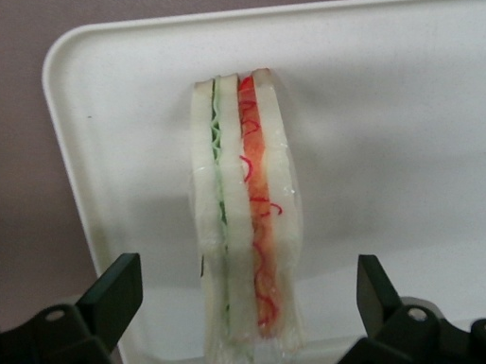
How much do the fingers need to go left or right to get in line with the sandwich at [249, 213] in m? Tell me briefly. From here, 0.002 meters left.
If I want the jaws centered on the sandwich at [249, 213] vertically in the wrist view, how far up or down do I go in m? Tell me briefly. Around 0.018 meters up, I think.
How far past the fingertips, in the pointing direction, is the sandwich at [249, 213] in m? Tell me briefly. About 0.009 meters along the axis.
